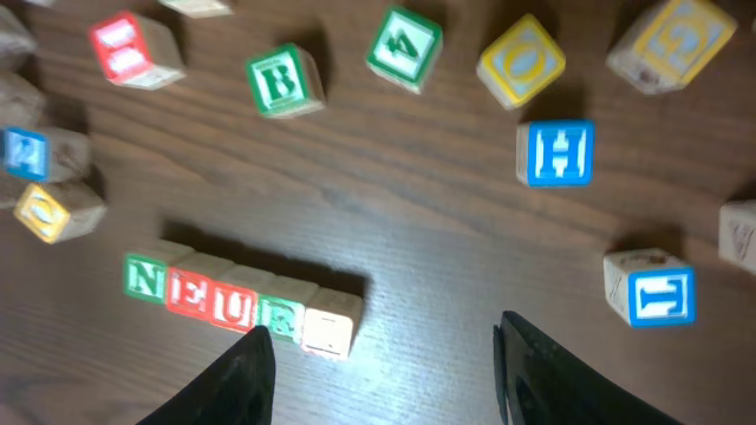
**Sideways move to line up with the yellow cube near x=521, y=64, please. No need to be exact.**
Right by 7 centimeters

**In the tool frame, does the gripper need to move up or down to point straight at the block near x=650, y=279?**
Down

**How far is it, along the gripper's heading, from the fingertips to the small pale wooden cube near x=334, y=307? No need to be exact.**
Approximately 12 centimeters

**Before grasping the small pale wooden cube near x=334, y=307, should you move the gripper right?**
No

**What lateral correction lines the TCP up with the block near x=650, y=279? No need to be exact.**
Right by 14 centimeters

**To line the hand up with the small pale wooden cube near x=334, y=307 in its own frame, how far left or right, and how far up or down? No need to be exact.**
Left by 2 centimeters, down by 8 centimeters

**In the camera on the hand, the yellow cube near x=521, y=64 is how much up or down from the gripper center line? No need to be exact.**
Up by 6 centimeters

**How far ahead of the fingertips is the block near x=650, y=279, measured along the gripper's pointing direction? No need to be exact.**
Approximately 9 centimeters

